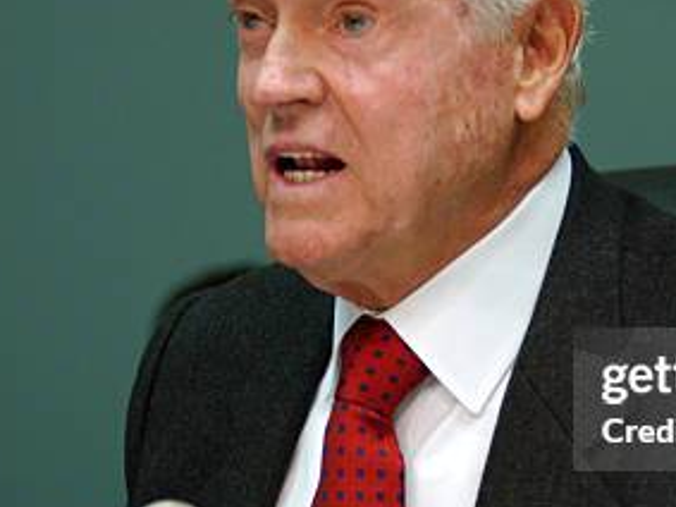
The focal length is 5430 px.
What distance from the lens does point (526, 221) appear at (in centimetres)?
511

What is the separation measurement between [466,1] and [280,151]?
231mm

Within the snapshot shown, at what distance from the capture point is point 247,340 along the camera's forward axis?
5343 millimetres

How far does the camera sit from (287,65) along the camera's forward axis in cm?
489

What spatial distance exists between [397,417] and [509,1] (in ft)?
1.35

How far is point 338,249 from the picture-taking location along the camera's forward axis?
4.86 meters

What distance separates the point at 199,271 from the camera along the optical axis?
7771 mm

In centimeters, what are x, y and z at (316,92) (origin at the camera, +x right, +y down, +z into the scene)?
(-2, -15, 488)

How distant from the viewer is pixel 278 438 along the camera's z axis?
505cm

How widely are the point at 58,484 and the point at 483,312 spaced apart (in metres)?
2.90

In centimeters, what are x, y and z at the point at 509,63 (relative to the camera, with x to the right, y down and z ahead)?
(16, -18, 511)

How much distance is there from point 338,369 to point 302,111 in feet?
1.00

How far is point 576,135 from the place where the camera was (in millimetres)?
7393

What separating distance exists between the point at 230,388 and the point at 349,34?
468mm

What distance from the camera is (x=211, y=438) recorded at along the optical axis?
204 inches

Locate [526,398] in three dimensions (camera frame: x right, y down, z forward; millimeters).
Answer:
(167, 128, 4807)

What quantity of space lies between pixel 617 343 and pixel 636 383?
5cm

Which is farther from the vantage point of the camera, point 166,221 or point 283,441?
point 166,221

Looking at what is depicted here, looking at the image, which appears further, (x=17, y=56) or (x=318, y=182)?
(x=17, y=56)

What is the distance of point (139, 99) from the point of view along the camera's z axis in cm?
783
